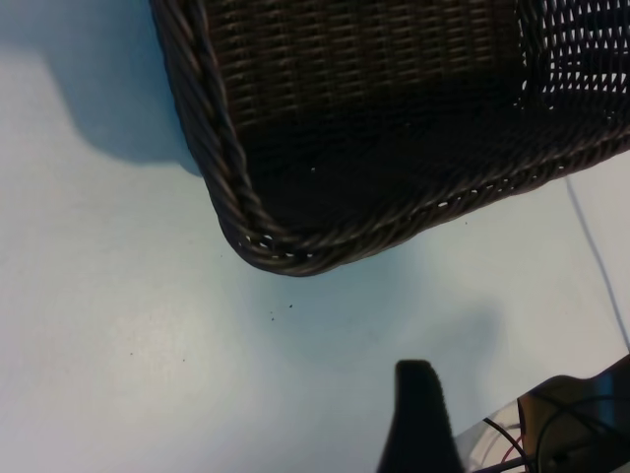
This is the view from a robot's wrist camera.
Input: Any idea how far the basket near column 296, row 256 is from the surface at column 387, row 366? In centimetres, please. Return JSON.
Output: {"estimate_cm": 14.5}
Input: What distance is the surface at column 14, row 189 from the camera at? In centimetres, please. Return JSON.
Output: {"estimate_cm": 18.4}
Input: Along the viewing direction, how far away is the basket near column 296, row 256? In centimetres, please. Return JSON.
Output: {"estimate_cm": 16.8}
